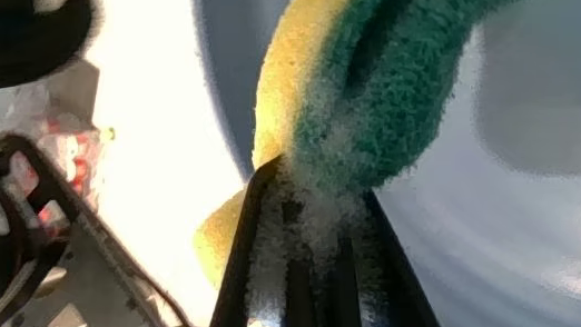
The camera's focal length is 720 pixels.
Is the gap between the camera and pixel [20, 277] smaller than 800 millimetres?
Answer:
yes
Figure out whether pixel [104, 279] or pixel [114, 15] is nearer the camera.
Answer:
pixel [114, 15]
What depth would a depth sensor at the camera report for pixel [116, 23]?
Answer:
374 millimetres
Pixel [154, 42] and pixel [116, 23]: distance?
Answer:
31 millimetres
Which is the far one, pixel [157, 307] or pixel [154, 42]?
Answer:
pixel [157, 307]
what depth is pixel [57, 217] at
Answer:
486 millimetres
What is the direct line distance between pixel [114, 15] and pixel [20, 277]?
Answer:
204 millimetres
